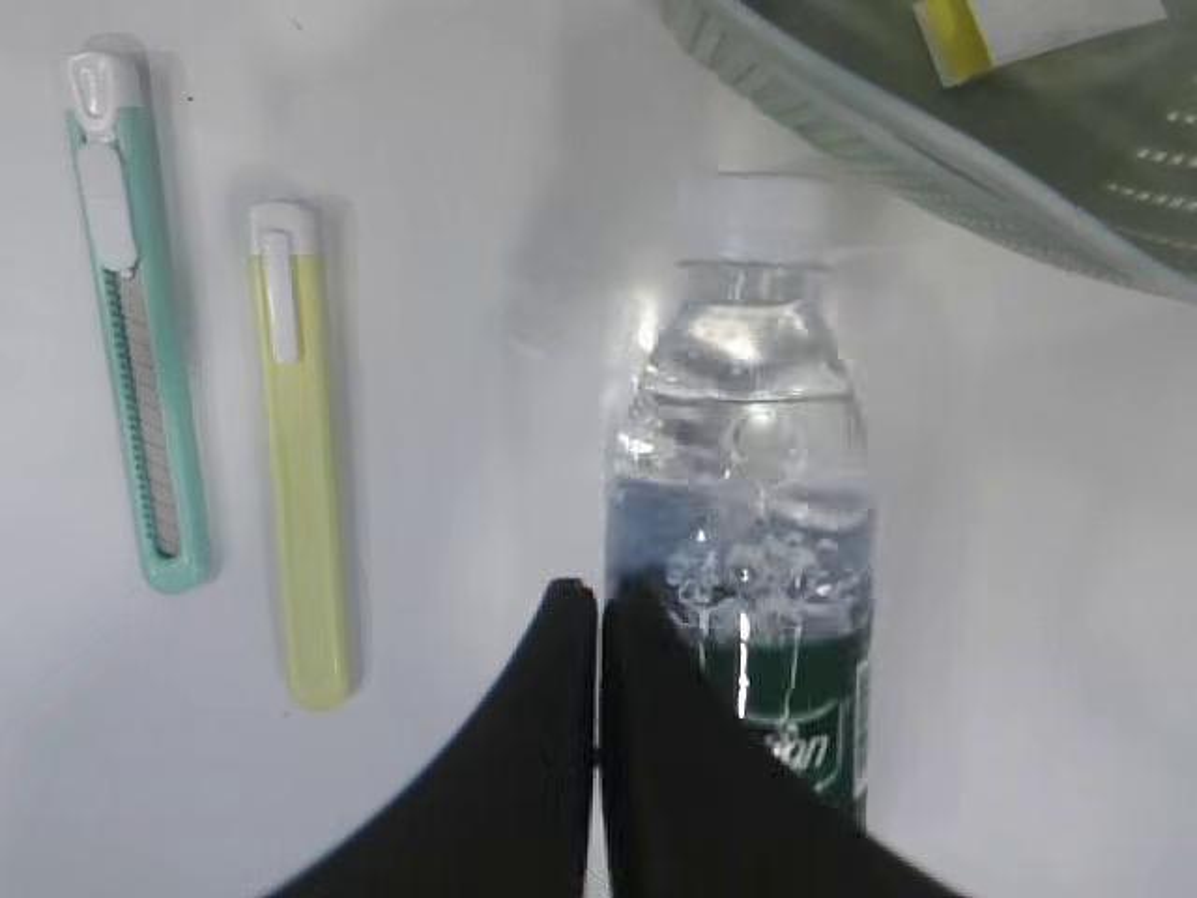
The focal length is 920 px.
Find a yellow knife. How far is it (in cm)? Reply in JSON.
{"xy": [303, 451], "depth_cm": 22.2}
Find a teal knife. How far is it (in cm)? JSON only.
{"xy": [137, 318], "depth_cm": 21.5}
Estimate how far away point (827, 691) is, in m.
0.193
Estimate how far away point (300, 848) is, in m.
0.250
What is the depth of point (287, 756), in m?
0.245
